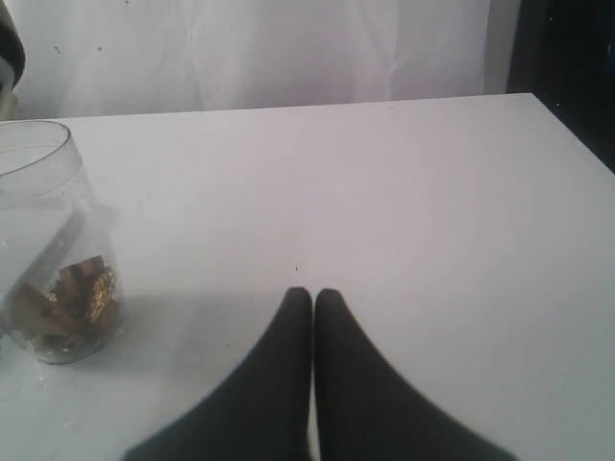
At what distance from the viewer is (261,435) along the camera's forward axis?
0.060 meters

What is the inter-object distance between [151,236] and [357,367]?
1.098 ft

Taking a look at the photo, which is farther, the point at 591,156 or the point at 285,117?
the point at 285,117

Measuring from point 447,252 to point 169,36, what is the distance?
1.639 ft

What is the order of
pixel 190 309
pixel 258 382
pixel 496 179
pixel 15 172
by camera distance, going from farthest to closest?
pixel 496 179, pixel 190 309, pixel 15 172, pixel 258 382

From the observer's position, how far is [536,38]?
1.971 feet

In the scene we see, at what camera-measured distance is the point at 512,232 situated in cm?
35.5

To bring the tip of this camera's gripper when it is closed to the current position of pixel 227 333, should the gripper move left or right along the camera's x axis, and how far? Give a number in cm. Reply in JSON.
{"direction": "left", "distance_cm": 4.9}

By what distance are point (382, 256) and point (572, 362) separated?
132 mm

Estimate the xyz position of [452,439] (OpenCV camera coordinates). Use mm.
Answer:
(18, 29, 61)

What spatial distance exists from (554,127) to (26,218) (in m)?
0.508

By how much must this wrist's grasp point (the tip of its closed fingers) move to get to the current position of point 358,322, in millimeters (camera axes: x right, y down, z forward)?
(30, 33, 166)

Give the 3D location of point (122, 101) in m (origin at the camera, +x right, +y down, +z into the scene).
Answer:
(-0.272, -0.162, 0.702)

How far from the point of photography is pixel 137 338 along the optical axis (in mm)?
288

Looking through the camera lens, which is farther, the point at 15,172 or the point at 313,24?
the point at 313,24

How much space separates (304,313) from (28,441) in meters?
0.208

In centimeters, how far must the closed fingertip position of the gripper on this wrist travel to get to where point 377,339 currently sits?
16.3

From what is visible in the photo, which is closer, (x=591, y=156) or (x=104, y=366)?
(x=104, y=366)

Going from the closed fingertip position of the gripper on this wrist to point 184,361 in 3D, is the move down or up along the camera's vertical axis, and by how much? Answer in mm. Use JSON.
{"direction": "down", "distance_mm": 52}

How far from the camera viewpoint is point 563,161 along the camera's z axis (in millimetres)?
447

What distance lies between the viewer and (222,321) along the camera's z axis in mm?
296

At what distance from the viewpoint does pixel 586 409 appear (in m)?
0.225

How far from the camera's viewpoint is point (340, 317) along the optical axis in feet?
0.345

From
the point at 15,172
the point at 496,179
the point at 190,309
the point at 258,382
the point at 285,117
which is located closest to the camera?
the point at 258,382

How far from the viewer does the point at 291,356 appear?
8.5cm

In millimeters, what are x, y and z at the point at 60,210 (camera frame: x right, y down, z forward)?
(-129, 0, 250)

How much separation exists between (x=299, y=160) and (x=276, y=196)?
79mm
